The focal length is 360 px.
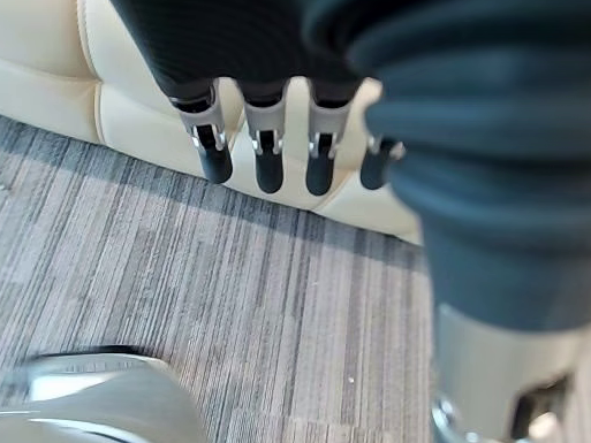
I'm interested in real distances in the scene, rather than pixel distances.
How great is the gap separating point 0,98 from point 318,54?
2.320 feet

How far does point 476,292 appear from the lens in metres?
0.06

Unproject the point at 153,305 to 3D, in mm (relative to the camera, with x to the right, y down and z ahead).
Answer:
(-235, 142, 616)

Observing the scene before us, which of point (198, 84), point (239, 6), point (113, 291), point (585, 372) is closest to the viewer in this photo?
point (239, 6)

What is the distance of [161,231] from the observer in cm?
66.6

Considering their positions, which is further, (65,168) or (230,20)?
(65,168)

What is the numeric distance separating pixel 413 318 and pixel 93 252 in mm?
632

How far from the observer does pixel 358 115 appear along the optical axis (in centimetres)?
47.6

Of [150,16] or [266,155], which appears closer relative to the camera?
[150,16]

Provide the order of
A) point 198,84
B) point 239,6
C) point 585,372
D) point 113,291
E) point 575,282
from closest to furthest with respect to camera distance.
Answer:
point 575,282 < point 239,6 < point 198,84 < point 113,291 < point 585,372

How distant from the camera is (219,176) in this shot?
18.7 centimetres

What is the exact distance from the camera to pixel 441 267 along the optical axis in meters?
0.06

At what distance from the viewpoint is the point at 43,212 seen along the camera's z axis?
24.29 inches

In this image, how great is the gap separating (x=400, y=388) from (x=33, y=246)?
2.296 ft

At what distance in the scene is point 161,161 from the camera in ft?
2.26

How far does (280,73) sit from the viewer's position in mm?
95

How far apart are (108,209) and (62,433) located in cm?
50.6

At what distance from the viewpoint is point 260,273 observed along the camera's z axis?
0.70 metres

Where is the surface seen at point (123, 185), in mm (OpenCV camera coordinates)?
(-301, -61, 672)

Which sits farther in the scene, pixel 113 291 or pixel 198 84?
pixel 113 291

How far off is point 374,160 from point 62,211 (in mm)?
636

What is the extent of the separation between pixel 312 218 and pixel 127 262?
1.176ft

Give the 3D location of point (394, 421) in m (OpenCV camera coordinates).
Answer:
(0.198, 0.402, 0.685)
